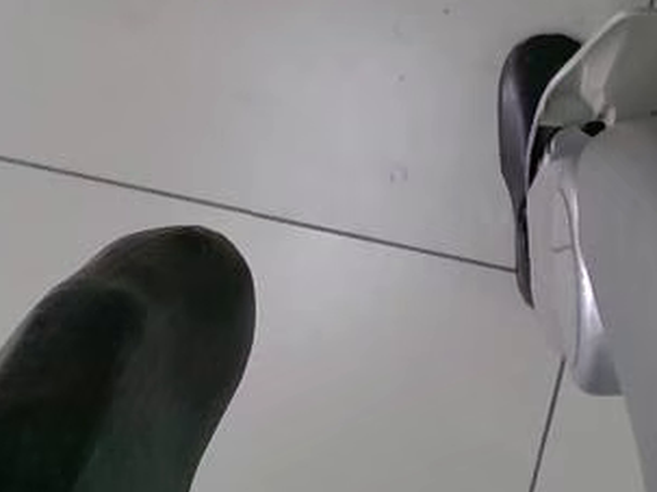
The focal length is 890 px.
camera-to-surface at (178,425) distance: 3.4 inches
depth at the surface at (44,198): 26.2 inches
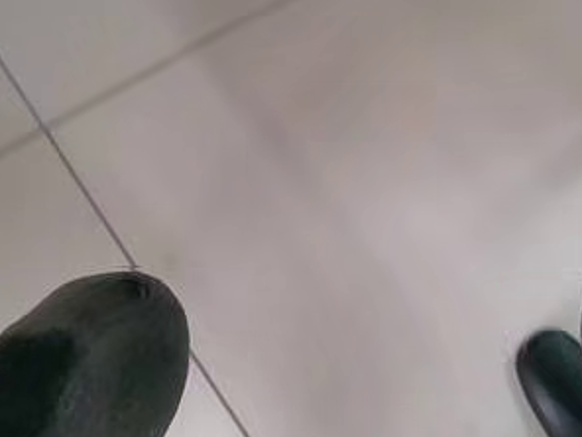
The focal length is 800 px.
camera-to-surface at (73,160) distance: 29.0 inches
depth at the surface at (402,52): 32.6 inches
